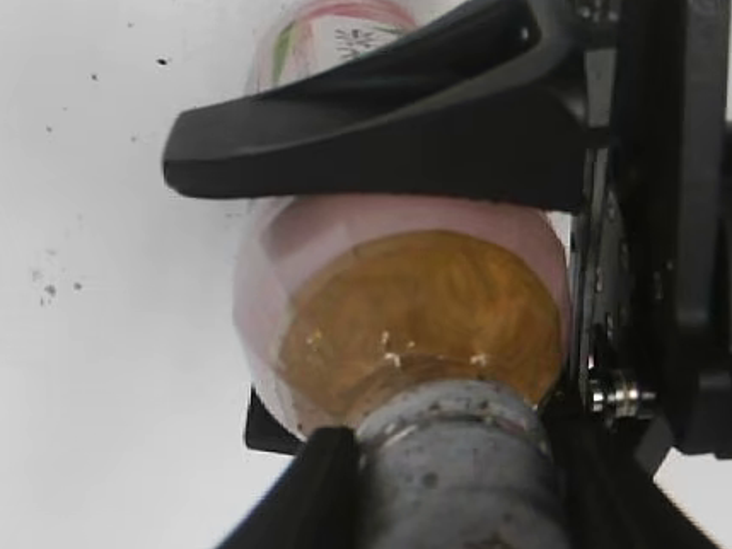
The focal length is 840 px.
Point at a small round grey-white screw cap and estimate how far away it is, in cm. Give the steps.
Position in the image: (456, 532)
Edges: (362, 514), (563, 514)
Size in the image = 563 - 362 = 201 px
Real size ≈ 2.5 cm
Distance from the camera = focal length * real size / size in the image = 840 * 2.5 / 201 = 10.4 cm
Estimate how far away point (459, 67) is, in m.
0.145
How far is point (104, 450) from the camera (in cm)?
35.0
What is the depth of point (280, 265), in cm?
13.8
